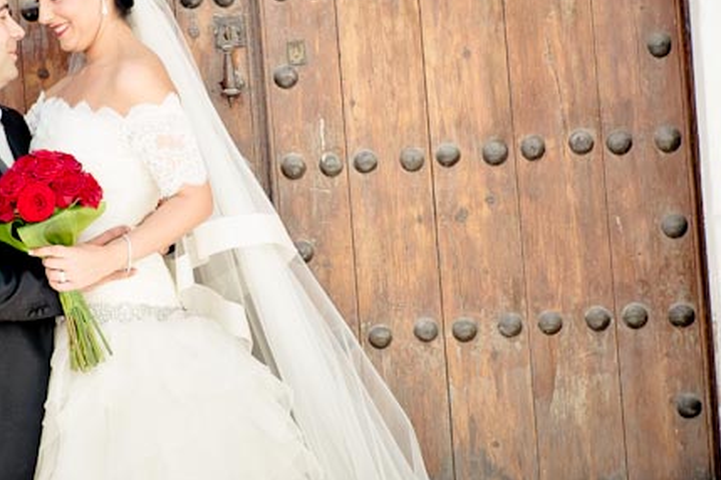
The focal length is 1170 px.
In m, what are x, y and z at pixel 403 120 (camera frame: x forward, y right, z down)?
(3.04, 0.11, -0.31)

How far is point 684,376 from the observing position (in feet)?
10.2

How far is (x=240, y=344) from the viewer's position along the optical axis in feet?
8.69

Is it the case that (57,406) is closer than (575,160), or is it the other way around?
(57,406)

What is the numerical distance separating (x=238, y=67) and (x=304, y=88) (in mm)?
176

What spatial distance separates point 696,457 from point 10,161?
6.09 feet

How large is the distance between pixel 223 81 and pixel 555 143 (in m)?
0.86

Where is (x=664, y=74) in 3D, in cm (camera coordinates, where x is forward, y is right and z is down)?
(310, 76, -42)

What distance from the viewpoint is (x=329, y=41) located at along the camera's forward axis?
302cm

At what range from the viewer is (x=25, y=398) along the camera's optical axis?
2448 mm

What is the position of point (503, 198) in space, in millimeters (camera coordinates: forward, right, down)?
(3066, 361, -105)

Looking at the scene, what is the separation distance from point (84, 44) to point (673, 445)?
1.77m

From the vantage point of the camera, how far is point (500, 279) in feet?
10.1

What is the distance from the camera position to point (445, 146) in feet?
9.97

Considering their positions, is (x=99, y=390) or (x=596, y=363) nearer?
(x=99, y=390)

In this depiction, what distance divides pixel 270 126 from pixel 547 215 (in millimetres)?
741

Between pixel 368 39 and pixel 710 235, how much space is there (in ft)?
3.14

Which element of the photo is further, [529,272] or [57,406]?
[529,272]

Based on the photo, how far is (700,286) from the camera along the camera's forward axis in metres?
3.08

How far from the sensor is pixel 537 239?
10.1 ft

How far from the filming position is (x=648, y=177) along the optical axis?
309cm
